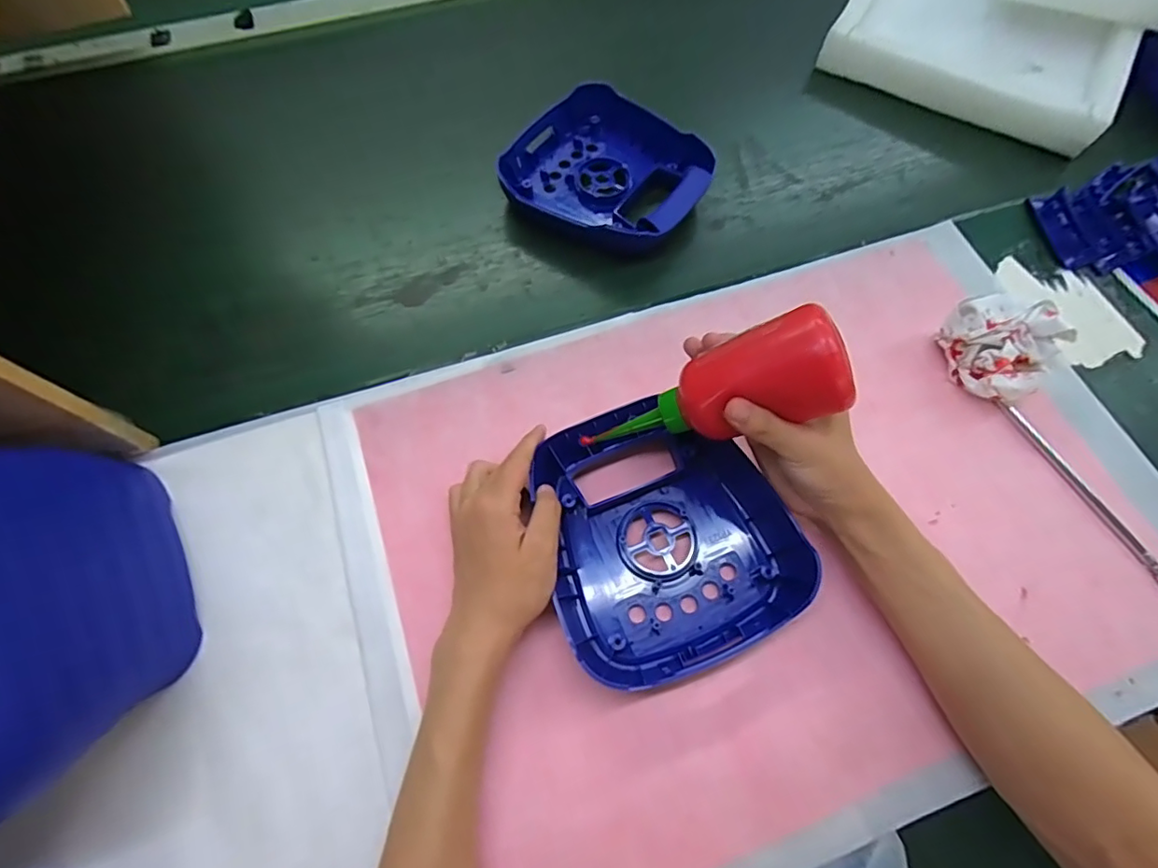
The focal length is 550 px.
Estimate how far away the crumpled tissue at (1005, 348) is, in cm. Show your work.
Opposite edges: (935, 339), (1074, 339)
Real size ≈ 10.9 cm
Size in the image = 1074 - 935 = 139 px
Distance = focal length · real size / size in the image = 550 · 10.9 / 139 = 43.1 cm
